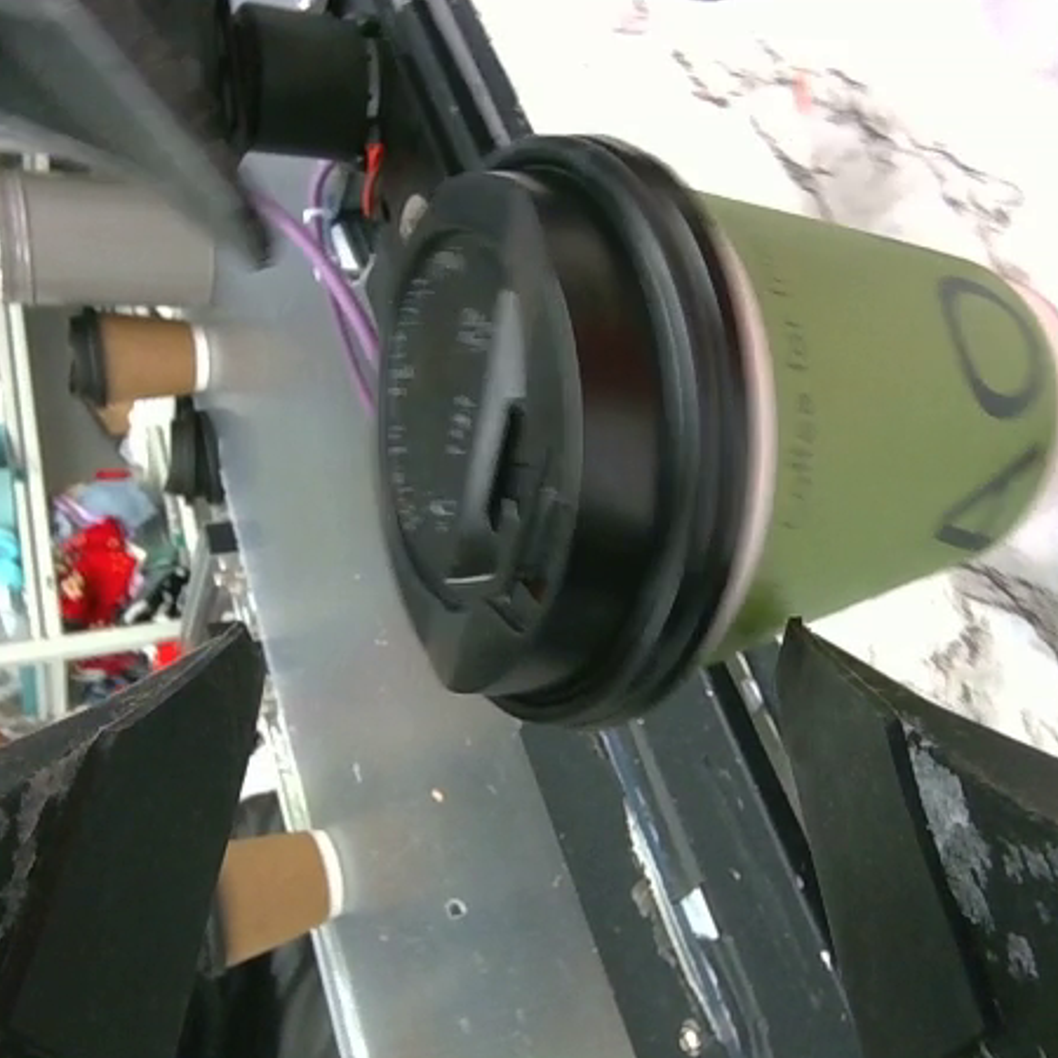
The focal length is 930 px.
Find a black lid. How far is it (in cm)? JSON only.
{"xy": [565, 405], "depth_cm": 11.1}
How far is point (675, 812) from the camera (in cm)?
30.9
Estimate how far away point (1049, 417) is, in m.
0.167
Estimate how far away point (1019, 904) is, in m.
0.073
